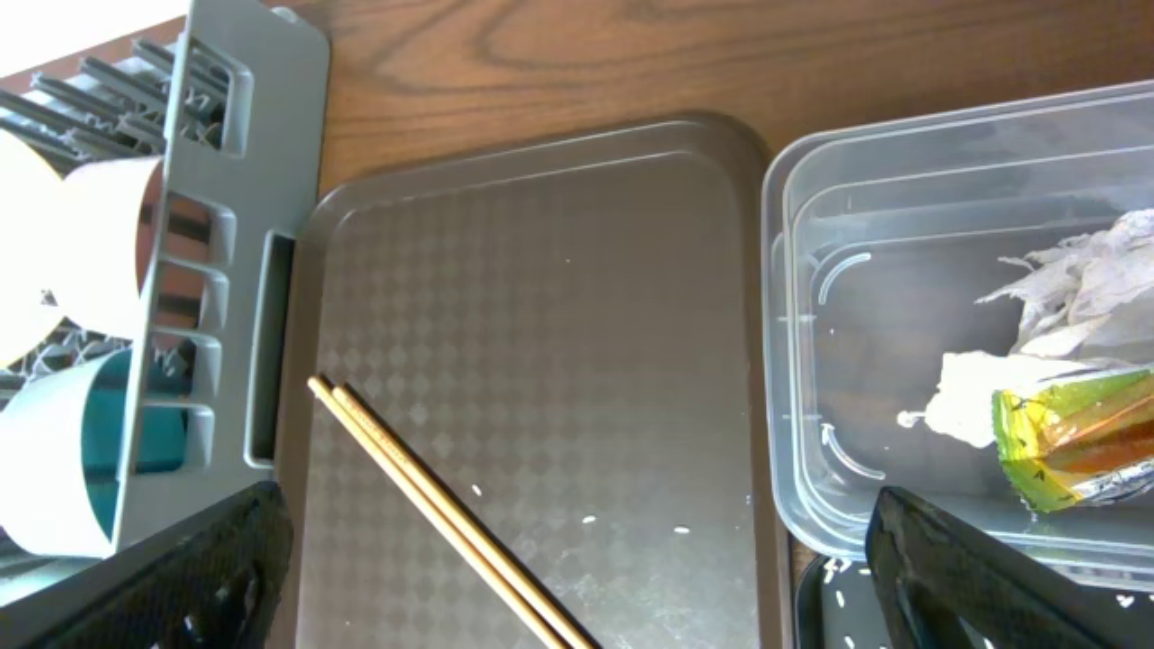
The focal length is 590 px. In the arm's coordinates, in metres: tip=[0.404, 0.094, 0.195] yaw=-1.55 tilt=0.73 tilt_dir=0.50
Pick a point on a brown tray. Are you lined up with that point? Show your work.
Brown tray: at (523, 300)
Where the gripper would land if lowered vertically: (732, 476)
Offset right in the image ≈ -0.111 m
Offset up in the image ≈ 0.094 m
Image right, in the arm's axes = (cos(yaw), sin(yaw)) = (cos(-1.55), sin(-1.55)) = (0.021, -1.000)
Image up, in the arm's axes = (-sin(yaw), cos(yaw)) = (1.000, 0.021)
Move = offset right · image right + offset up · image up = -0.111 · (0.021, -1.000) + 0.094 · (1.000, 0.021) = (0.092, 0.113) m
Goal = tip + move = (0.404, 0.094) + (0.092, 0.113) = (0.496, 0.207) m
Distance to move = √(0.092² + 0.113²) = 0.146 m
Lined up (within 0.02 m)? 0.146 ≥ 0.02, so no
